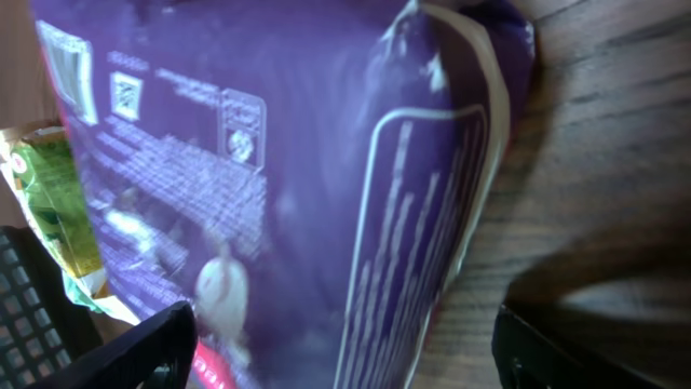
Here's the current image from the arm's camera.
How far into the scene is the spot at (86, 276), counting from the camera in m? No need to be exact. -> 0.27 m
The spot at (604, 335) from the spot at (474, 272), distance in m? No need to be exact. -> 0.03 m
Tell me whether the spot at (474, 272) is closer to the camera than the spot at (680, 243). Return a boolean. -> false
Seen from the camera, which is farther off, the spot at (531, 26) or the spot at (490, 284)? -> the spot at (490, 284)
